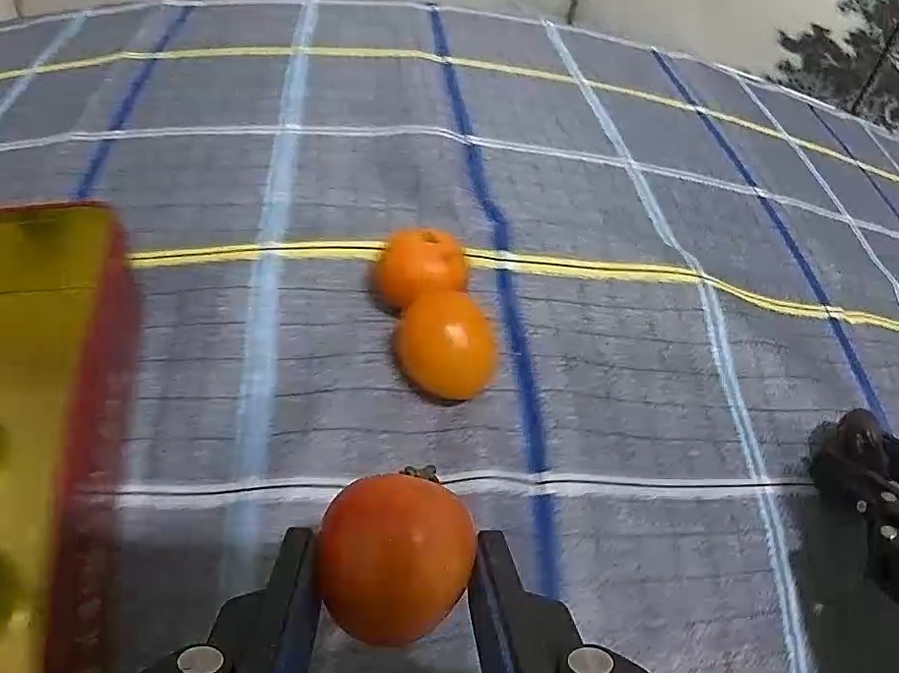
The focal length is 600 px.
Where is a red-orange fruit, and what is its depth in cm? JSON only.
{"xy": [395, 572], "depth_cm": 10.1}
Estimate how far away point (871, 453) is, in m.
0.19
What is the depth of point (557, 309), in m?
0.26
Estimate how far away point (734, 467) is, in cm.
21.8
